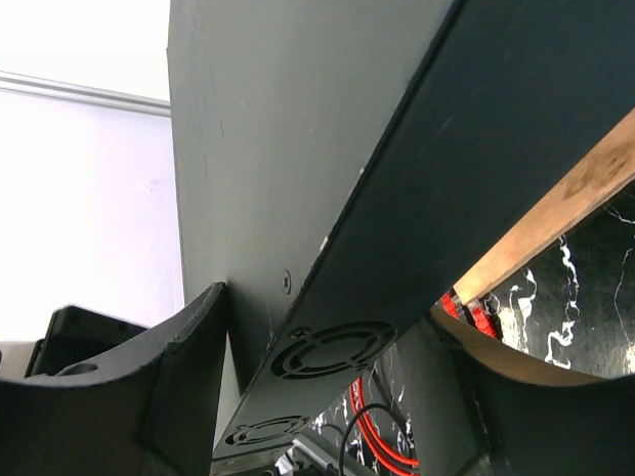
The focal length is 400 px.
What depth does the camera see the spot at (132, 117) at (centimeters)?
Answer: around 90.9 centimeters
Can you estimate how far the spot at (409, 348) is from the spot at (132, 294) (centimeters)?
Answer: around 87.9 centimeters
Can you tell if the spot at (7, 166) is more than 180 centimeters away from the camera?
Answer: no
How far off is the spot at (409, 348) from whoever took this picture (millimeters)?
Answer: around 127 millimeters
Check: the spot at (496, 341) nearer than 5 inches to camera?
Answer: yes
